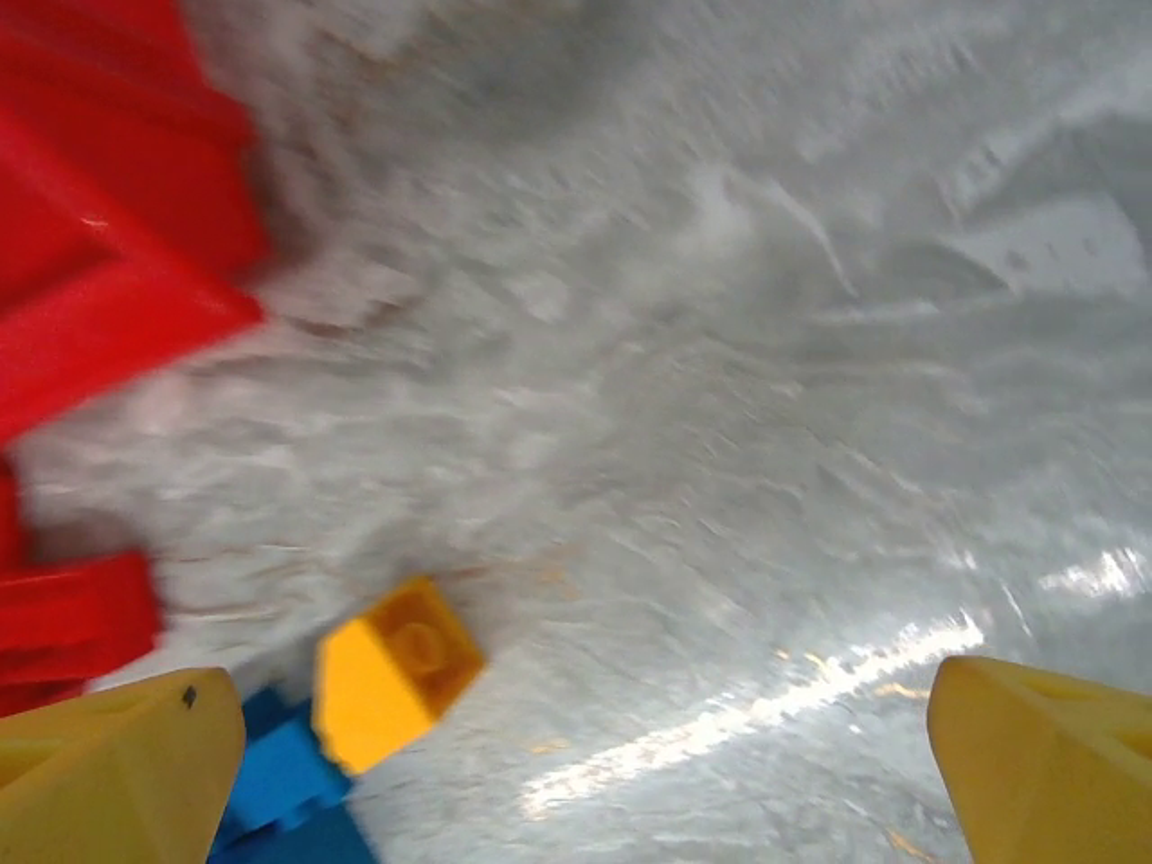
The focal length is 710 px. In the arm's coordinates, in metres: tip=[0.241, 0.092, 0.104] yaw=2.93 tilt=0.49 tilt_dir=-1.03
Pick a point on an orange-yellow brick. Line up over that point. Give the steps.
Orange-yellow brick: pixel (398, 665)
Going straight down, the gripper lands at: (700, 549)
Gap right in the picture: about -0.064 m
Gap up in the picture: about -0.024 m
Picture right, in the arm's axes = (cos(yaw), sin(yaw)) = (cos(2.93), sin(2.93)) = (-0.978, 0.210)
Picture up, in the arm's axes = (-sin(yaw), cos(yaw)) = (-0.210, -0.978)
Move = gap right * picture right + gap up * picture up = -0.064 * (-0.978, 0.210) + (-0.024) * (-0.210, -0.978) = (0.068, 0.010) m
New position = tip + move = (0.241, 0.092) + (0.068, 0.010) = (0.309, 0.102) m
Length of the move = sqrt(0.068^2 + 0.010^2) = 0.069 m
Lined up to begin with (within 0.02 m)? 0.069 >= 0.02, so no
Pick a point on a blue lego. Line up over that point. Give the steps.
Blue lego: pixel (330, 837)
Going straight down, the gripper lands at: (700, 549)
Gap right in the picture: about -0.104 m
Gap up in the picture: about -0.089 m
Picture right, in the arm's axes = (cos(yaw), sin(yaw)) = (cos(2.93), sin(2.93)) = (-0.978, 0.210)
Picture up, in the arm's axes = (-sin(yaw), cos(yaw)) = (-0.210, -0.978)
Move = gap right * picture right + gap up * picture up = -0.104 * (-0.978, 0.210) + (-0.089) * (-0.210, -0.978) = (0.120, 0.065) m
New position = tip + move = (0.241, 0.092) + (0.120, 0.065) = (0.361, 0.157) m
Length of the move = sqrt(0.120^2 + 0.065^2) = 0.136 m
Lined up to begin with (within 0.02 m)? 0.136 >= 0.02, so no
